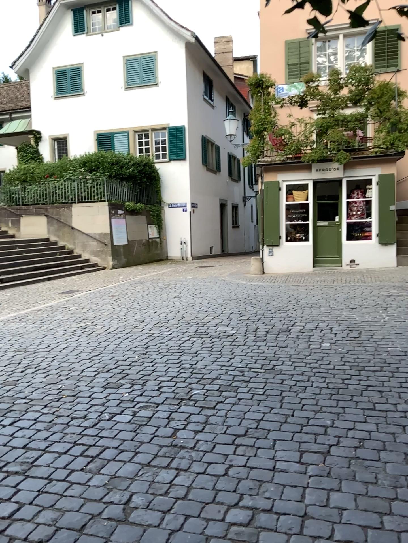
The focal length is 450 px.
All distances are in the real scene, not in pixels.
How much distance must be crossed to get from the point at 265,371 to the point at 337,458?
1.62 metres

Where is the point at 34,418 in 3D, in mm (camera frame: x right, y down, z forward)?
(-1346, 1168, 3555)

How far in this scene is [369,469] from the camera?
261 cm

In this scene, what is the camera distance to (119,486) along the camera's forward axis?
2574 millimetres

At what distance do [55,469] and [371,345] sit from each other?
11.4 ft

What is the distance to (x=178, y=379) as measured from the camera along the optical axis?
4223mm

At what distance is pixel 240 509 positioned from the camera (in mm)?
2314

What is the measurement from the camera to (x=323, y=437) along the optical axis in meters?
3.00

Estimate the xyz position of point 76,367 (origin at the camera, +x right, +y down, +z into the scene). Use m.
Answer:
(-1.34, 1.01, 4.70)

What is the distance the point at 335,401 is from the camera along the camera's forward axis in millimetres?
3564

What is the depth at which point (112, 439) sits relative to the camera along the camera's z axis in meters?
3.13

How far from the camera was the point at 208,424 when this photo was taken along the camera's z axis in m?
3.29

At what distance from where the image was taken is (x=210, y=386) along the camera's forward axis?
13.2 feet

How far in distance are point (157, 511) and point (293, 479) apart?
0.78 metres

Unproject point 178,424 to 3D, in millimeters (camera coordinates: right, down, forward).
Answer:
(-193, 1134, 3309)
